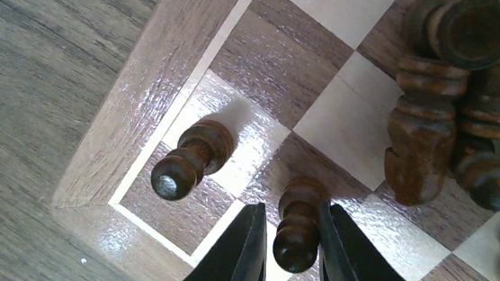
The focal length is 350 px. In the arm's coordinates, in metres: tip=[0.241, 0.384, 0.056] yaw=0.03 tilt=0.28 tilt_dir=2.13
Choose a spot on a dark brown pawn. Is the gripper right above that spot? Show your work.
Dark brown pawn: pixel (207, 143)
Going straight down, the gripper lands at: (291, 224)
Gap right in the image ≈ -0.024 m
Gap up in the image ≈ 0.020 m
Image right, in the arm's axes = (cos(yaw), sin(yaw)) = (cos(0.03), sin(0.03)) = (1.000, 0.030)
Image up, in the arm's axes = (-sin(yaw), cos(yaw)) = (-0.030, 1.000)
Move = gap right × image right + gap up × image up = -0.024 × (1.000, 0.030) + 0.020 × (-0.030, 1.000) = (-0.025, 0.019) m
New position = tip + move = (0.241, 0.384) + (-0.025, 0.019) = (0.216, 0.403) m
Distance to move = √((-0.025)² + 0.019²) = 0.031 m
Lined up (within 0.02 m)? 0.031 ≥ 0.02, so no
